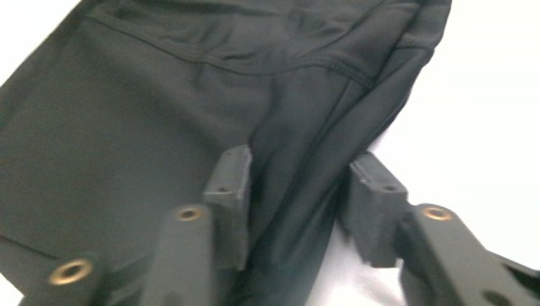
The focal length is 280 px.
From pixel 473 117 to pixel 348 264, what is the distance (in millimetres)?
96

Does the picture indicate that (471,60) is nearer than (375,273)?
No

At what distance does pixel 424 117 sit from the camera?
125mm

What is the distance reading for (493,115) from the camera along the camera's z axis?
12.8cm

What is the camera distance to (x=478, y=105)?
0.433ft

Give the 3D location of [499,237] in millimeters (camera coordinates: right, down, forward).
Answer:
(84, 31, 100)

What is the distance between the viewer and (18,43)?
0.660 feet

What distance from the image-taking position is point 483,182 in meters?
0.114

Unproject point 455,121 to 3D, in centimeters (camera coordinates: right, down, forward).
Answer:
(8.7, -1.5, 12.9)

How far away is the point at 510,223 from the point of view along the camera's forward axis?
0.346 feet

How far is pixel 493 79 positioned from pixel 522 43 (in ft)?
0.102

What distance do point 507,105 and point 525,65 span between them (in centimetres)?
2.9

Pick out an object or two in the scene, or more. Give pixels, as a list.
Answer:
- black garment (192, 96)

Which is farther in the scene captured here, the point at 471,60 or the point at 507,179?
the point at 471,60

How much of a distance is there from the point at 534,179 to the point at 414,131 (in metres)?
0.051

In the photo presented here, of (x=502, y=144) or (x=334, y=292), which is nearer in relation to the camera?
(x=334, y=292)

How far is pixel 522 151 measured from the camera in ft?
0.388

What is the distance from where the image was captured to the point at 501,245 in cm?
9.9
